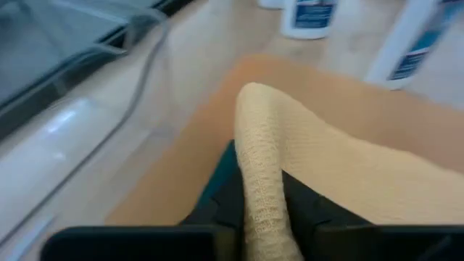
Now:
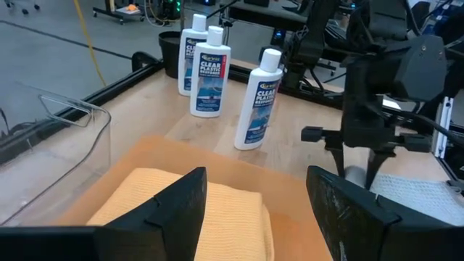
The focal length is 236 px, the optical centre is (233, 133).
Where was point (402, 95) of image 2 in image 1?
moved
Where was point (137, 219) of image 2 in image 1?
on the gripper
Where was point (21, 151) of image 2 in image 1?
[50, 101]
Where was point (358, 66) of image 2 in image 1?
moved
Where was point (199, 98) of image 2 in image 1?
[300, 5]
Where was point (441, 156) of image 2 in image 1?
out of view
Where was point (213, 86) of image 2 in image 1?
out of view
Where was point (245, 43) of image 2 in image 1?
out of view
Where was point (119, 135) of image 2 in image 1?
[180, 73]
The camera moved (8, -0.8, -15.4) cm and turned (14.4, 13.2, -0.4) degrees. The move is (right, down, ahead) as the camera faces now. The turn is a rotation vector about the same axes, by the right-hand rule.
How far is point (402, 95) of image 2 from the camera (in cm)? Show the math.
Same point in image 1: it moved, so can't triangulate
Depth by eye ≈ 28.0 cm
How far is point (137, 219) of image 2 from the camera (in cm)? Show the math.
Same point in image 1: it moves with the camera, so can't triangulate
Depth by eye ≈ 6.1 cm
